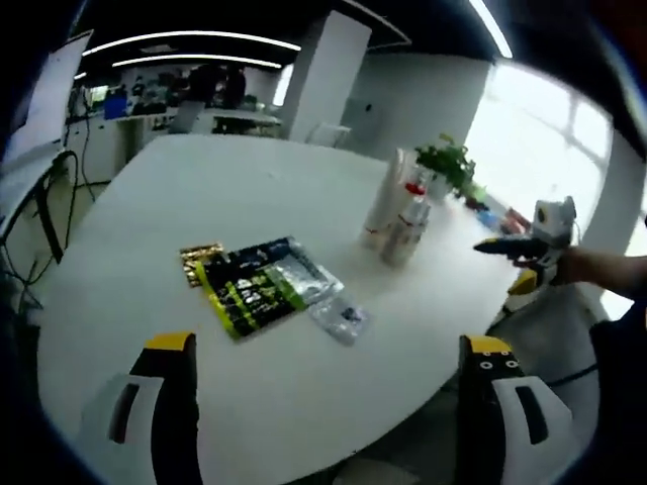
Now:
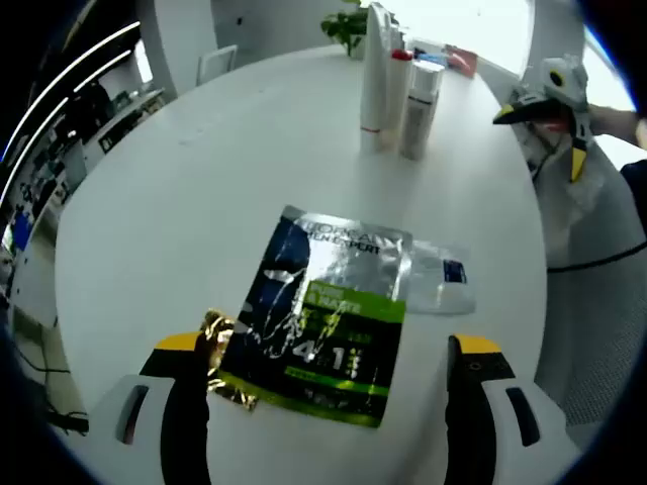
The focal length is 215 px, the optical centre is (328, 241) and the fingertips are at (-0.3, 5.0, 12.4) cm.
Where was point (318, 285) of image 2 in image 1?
[275, 270]
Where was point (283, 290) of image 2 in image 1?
[259, 261]
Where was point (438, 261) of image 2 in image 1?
[346, 305]
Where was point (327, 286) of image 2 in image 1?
[279, 273]
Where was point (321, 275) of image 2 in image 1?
[281, 268]
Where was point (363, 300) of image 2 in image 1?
[289, 289]
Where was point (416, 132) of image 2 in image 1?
[394, 243]
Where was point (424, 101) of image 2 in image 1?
[406, 221]
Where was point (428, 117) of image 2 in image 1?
[407, 236]
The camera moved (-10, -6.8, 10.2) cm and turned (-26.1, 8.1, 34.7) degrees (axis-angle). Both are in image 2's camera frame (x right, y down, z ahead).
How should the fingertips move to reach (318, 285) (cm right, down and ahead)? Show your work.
Same point in image 1: (275, 270)
Lens distortion: small
Without the rotation = (275, 270) rotated by (26.1, -8.1, -34.7) degrees = (240, 212)
Parallax in x = 240 - 318 = -78 px
Pixels from centre = 240 - 328 = -88 px
Depth = (focal length · move right - pixels from centre · move ahead) / parallax = (215 · (-10) - (-88) · 10.2) / (-78) = (-2150 - (-897.6)) / (-78) = -1252.4 / (-78) = 16.1 cm
Right of the camera = (x - centre x) · depth / focal length = (318 - 328) · 16.1 / 215 = -0.7 cm
Down from the camera = (y - centre y) · depth / focal length = (285 - 241) · 16.1 / 215 = 3.3 cm
Offset = (right, down, depth) - fingertips = (-0.7, 3.3, 16.1) - (-0.3, 5.0, 12.4) = (-0.4, -1.7, 3.7) cm
Would the fingertips close on that exact spot? no
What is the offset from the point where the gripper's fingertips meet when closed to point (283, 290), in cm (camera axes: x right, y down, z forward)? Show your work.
Same point in image 1: (259, 261)
Lens distortion: small
Without the rotation = (259, 261) rotated by (26.1, -8.1, -34.7) degrees = (219, 214)
Parallax in y = 214 - 290 = -76 px
Pixels from centre = 214 - 241 = -27 px
Depth = (focal length · move down - pixels from centre · move ahead) / parallax = (215 · (-6.8) - (-27) · 10.2) / (-76) = (-1462 - (-275.4)) / (-76) = -1186.6 / (-76) = 15.6 cm
Right of the camera ≈ -3.3 cm
Down from the camera ≈ 3.7 cm
Offset = (right, down, depth) - fingertips = (-3.3, 3.7, 15.6) - (-0.3, 5.0, 12.4) = (-3.0, -1.3, 3.2) cm
Would the fingertips close on that exact spot? no
